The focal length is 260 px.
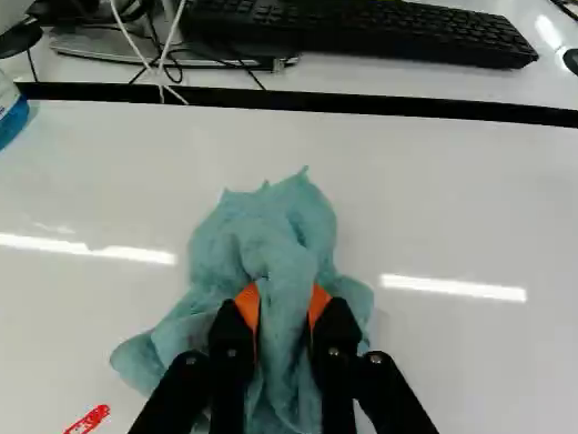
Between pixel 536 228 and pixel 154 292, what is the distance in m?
0.334

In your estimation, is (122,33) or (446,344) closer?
(446,344)

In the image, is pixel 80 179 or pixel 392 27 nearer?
pixel 80 179

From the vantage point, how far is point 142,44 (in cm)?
35.3

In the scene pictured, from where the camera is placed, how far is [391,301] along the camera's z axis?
0.664ft

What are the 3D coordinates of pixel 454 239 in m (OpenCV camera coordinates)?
(0.144, 0.020, 0.234)

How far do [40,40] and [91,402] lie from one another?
49.4 cm

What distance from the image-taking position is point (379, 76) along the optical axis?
1.140 feet

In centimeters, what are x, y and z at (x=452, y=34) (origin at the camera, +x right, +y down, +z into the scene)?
(19.6, -21.8, 34.6)

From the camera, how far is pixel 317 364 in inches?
4.65

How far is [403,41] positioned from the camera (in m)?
0.347

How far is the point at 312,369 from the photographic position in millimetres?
121

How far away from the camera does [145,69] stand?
0.332m

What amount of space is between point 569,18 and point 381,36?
1.211 feet

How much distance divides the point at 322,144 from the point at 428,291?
0.175 metres

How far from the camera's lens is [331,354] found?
0.373 feet

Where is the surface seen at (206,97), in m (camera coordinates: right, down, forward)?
(-0.098, -0.142, 0.330)

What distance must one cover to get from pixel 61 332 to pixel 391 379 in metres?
0.223

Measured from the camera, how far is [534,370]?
177 mm

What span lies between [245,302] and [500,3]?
0.618 metres

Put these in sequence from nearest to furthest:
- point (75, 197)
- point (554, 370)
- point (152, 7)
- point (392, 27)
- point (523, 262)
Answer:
point (554, 370) < point (523, 262) < point (75, 197) < point (152, 7) < point (392, 27)

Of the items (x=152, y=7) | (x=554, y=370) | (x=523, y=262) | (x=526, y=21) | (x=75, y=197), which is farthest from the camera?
(x=526, y=21)

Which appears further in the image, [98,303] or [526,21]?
[526,21]
